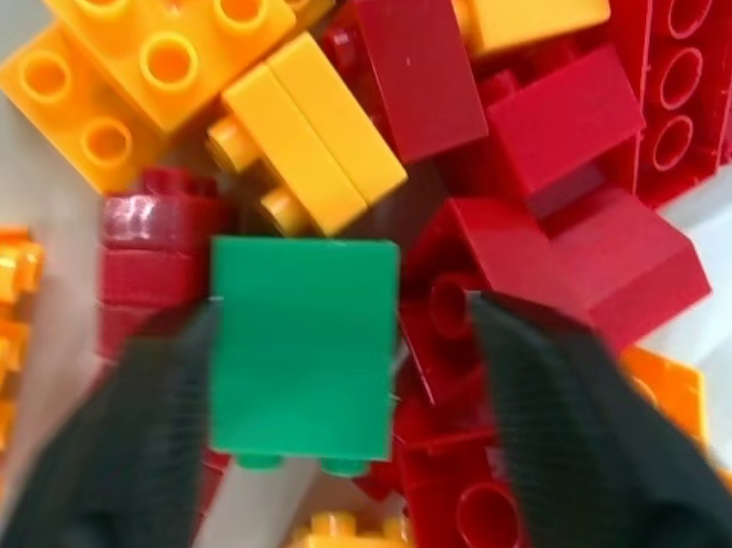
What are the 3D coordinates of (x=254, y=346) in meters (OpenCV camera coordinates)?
(-0.019, 0.012, 0.101)

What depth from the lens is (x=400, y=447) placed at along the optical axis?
11.4 cm

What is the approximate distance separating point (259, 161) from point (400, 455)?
0.196 ft

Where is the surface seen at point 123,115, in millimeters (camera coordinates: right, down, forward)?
(-42, -28, 102)

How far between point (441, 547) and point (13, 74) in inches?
4.35

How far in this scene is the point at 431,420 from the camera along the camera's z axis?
0.11 meters

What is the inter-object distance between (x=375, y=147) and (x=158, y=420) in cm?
5.6

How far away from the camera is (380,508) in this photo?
136 mm

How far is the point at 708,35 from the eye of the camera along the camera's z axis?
125 millimetres

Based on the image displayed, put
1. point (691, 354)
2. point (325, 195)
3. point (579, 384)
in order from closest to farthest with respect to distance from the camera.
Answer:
point (579, 384)
point (325, 195)
point (691, 354)

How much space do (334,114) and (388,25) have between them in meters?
0.02

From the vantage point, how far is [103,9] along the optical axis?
8.7cm

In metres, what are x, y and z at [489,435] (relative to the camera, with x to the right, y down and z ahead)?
(0.021, 0.027, 0.105)

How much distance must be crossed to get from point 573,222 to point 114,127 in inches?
3.50

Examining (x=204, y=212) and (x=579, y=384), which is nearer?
(x=579, y=384)

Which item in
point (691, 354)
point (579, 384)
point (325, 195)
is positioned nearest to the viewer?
point (579, 384)

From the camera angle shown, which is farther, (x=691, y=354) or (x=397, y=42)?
(x=691, y=354)

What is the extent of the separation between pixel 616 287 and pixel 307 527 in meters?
0.08

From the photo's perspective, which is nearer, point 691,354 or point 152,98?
point 152,98

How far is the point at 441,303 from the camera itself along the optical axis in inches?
4.53

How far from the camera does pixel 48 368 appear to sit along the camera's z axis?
11.1cm

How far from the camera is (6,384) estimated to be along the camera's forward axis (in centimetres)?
10.8

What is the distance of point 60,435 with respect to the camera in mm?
67
